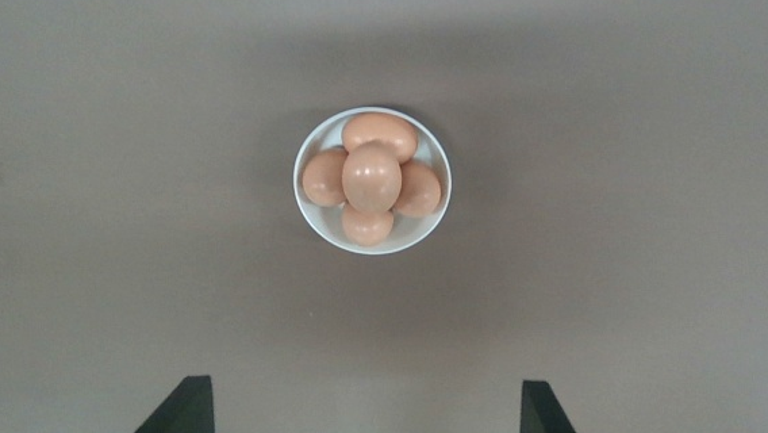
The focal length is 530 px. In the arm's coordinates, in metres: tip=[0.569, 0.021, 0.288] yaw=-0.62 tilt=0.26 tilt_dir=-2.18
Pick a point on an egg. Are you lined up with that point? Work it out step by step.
Egg: pixel (383, 127)
Going straight down, the gripper lands at: (386, 170)
Error right in the picture ≈ -0.002 m
Error up in the picture ≈ 0.024 m
Picture right, in the arm's axes = (cos(yaw), sin(yaw)) = (cos(-0.62), sin(-0.62)) = (0.814, -0.581)
Picture up, in the arm's axes = (-sin(yaw), cos(yaw)) = (0.581, 0.814)
Move = error right * picture right + error up * picture up = -0.002 * (0.814, -0.581) + 0.024 * (0.581, 0.814) = (0.012, 0.021) m
Goal = tip + move = (0.569, 0.021) + (0.012, 0.021) = (0.581, 0.042) m
Distance to move = sqrt(0.012^2 + 0.021^2) = 0.024 m
Lined up (within 0.02 m)? 0.024 >= 0.02, so no
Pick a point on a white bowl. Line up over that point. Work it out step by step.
White bowl: pixel (326, 219)
Going straight down, the gripper lands at: (386, 170)
Error right in the picture ≈ -0.049 m
Error up in the picture ≈ -0.051 m
Picture right, in the arm's axes = (cos(yaw), sin(yaw)) = (cos(-0.62), sin(-0.62)) = (0.814, -0.581)
Picture up, in the arm's axes = (-sin(yaw), cos(yaw)) = (0.581, 0.814)
Move = error right * picture right + error up * picture up = -0.049 * (0.814, -0.581) + (-0.051) * (0.581, 0.814) = (-0.070, -0.013) m
Goal = tip + move = (0.569, 0.021) + (-0.070, -0.013) = (0.499, 0.008) m
Distance to move = sqrt((-0.070)^2 + (-0.013)^2) = 0.071 m
Lined up to begin with (within 0.02 m)? 0.071 >= 0.02, so no
